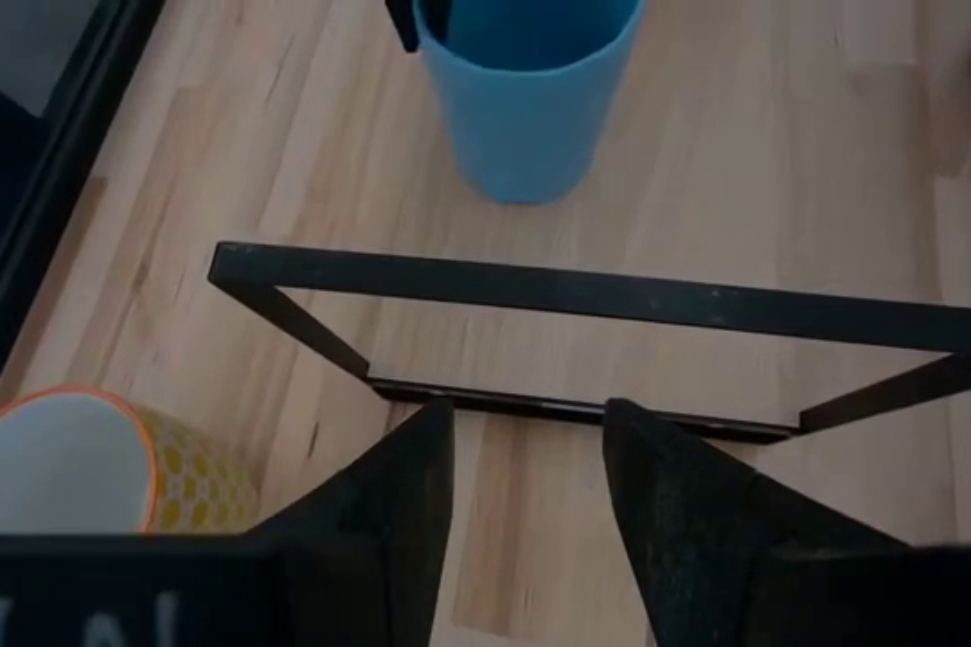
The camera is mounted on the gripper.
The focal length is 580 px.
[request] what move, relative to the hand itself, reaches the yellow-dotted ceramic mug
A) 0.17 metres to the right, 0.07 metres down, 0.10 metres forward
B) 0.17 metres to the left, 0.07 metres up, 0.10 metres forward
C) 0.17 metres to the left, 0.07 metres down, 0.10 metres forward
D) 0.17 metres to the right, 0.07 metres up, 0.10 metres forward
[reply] C) 0.17 metres to the left, 0.07 metres down, 0.10 metres forward
